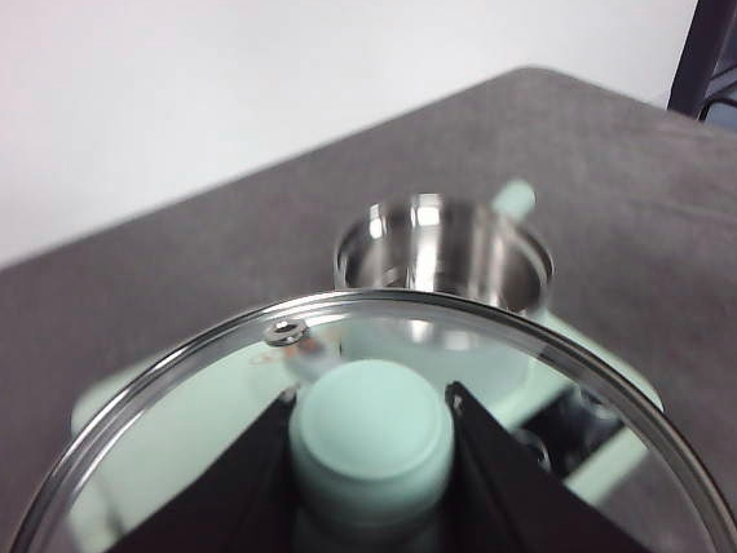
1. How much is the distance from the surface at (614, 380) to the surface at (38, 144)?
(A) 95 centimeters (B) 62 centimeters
B
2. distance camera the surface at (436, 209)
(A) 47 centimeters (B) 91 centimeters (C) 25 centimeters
A
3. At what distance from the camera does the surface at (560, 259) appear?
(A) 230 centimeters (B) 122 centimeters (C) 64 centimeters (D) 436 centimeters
C
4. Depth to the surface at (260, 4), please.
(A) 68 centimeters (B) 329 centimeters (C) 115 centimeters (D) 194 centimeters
A
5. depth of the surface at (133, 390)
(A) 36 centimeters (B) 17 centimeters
B
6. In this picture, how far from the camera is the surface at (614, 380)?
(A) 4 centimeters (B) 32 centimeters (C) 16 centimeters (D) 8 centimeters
C
